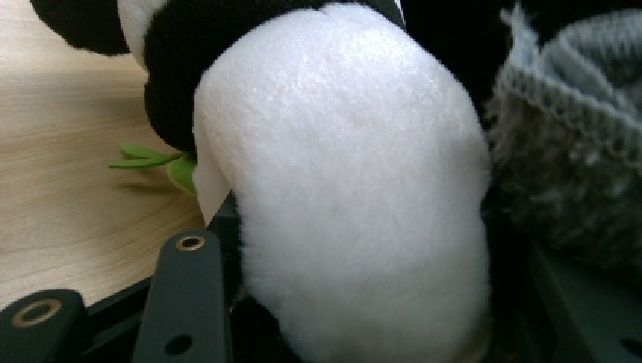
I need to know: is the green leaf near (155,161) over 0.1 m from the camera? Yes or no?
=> yes
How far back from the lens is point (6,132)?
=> Close to 0.155 m.
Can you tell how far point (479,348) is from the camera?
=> Estimated at 0.075 m.
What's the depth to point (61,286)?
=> I'd estimate 0.136 m.
